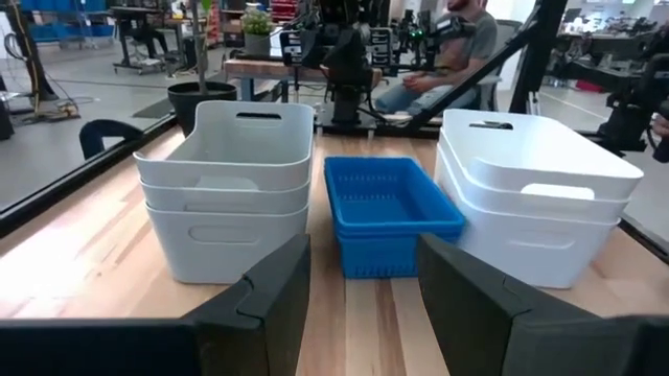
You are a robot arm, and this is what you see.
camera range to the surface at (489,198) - 0.286 metres
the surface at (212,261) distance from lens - 0.284 metres
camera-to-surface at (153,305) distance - 0.284 metres
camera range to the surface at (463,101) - 0.707 metres
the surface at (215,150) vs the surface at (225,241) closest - the surface at (225,241)
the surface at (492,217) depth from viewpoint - 0.290 metres
